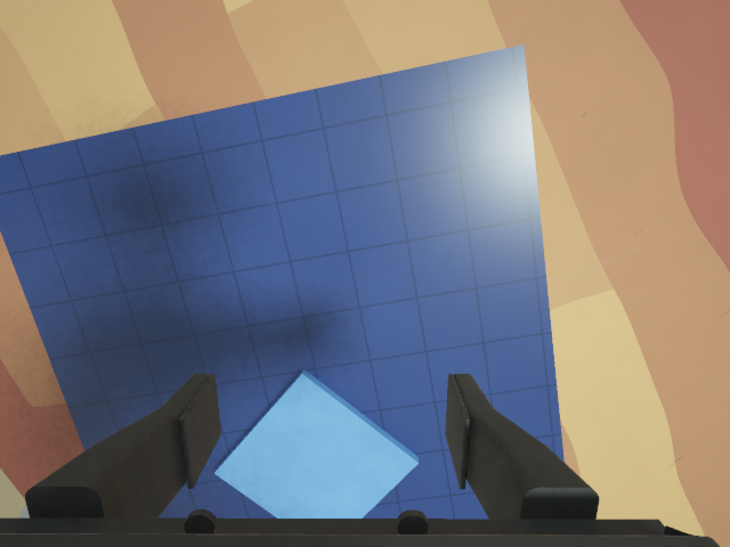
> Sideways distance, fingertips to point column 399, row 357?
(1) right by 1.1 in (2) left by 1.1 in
1
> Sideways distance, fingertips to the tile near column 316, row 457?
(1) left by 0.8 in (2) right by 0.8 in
1
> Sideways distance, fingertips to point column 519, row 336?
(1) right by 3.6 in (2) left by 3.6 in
1
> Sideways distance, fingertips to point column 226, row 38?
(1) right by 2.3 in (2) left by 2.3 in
2
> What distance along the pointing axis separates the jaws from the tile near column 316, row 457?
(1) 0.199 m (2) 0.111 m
2
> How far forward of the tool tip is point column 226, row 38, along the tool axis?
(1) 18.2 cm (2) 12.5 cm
2
